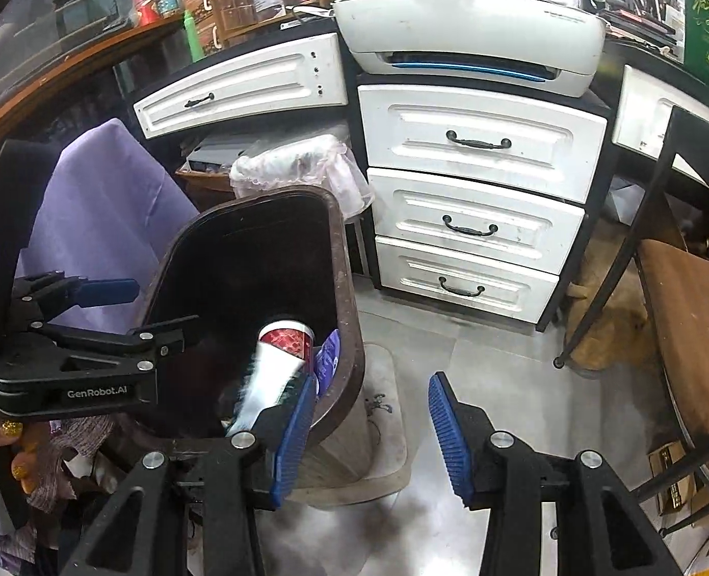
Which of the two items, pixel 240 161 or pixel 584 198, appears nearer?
pixel 584 198

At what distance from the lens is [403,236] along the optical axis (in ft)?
2.255

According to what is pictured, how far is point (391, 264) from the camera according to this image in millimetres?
774

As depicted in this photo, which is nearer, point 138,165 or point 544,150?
point 138,165

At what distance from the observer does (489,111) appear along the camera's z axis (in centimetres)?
41.3

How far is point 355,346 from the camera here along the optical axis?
19.6cm

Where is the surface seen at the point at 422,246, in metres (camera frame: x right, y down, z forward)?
(0.151, -0.094, 0.687)

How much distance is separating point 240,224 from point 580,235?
587 mm

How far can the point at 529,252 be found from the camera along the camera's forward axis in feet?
1.855

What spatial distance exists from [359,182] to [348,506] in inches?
26.84

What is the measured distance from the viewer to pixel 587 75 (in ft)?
0.903

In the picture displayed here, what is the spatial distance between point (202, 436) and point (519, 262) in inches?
25.08

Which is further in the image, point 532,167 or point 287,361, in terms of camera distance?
point 532,167

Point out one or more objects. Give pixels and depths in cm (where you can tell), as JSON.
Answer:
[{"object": "bin", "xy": [346, 298], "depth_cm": 22.8}, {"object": "brown chair", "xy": [702, 329]}, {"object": "carton", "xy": [287, 341], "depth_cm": 41.0}]

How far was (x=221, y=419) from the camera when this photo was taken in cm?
33.9

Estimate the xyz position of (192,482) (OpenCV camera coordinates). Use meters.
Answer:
(-0.043, 0.050, 0.063)

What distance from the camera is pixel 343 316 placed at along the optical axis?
21.5cm

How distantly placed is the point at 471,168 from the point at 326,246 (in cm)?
31.2
